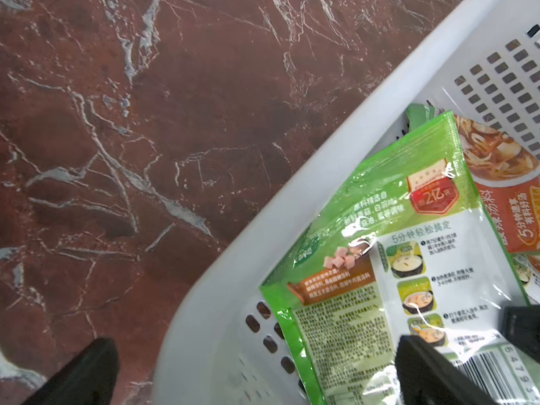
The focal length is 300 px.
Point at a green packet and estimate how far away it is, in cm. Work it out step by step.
Location: (398, 263)
Edges: (295, 364), (512, 268)
Size in the image = √((512 - 295)² + (364 - 268)²) = 237 px
Real size ≈ 12.4 cm
Distance = focal length × real size / size in the image = 300 × 12.4 / 237 = 15.7 cm
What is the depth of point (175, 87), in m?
0.200
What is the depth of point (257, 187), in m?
0.203
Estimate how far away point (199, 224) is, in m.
0.184
